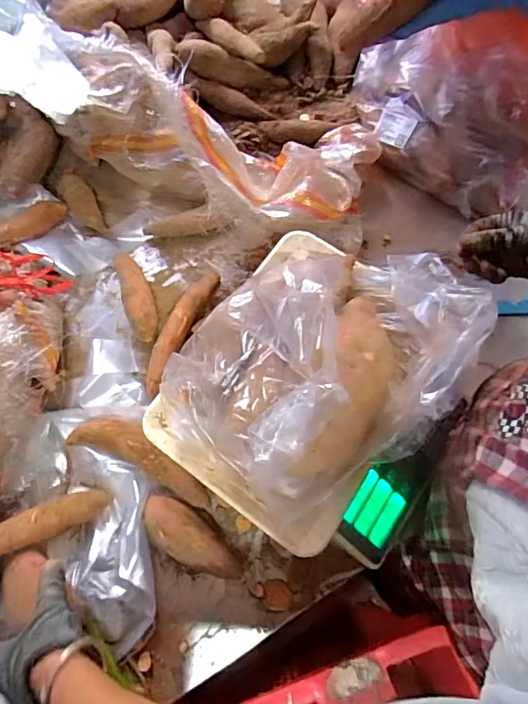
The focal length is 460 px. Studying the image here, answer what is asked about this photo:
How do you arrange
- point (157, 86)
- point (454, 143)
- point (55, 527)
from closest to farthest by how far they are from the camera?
point (55, 527) < point (157, 86) < point (454, 143)

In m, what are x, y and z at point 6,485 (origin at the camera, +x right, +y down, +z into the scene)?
(-0.294, 0.150, 0.514)

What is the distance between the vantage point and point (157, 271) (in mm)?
634

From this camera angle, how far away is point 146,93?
0.580 metres

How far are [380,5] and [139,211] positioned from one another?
0.406 m

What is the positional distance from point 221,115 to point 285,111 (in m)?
0.108

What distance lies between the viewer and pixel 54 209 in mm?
625

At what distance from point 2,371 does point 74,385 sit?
0.102m

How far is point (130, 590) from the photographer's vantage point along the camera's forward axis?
493 millimetres

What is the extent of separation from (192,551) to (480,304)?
0.375 meters

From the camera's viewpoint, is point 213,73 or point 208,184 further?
point 213,73

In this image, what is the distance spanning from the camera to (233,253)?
0.649 m

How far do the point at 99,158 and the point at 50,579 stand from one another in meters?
0.539

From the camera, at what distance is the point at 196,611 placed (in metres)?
0.520

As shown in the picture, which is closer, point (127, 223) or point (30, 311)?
point (30, 311)

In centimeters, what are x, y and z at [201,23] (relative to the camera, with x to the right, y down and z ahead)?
(-10.4, -54.3, 70.9)

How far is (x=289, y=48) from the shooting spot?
27.81 inches

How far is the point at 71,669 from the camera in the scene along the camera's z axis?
0.358 m

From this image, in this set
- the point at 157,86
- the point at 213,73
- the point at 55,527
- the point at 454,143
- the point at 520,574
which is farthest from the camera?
the point at 213,73

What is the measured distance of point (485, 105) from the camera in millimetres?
578

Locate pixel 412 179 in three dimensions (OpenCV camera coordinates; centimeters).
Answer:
(21.9, -25.9, 67.8)

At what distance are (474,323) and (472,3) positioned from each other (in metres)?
0.408

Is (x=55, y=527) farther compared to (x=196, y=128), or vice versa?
(x=196, y=128)
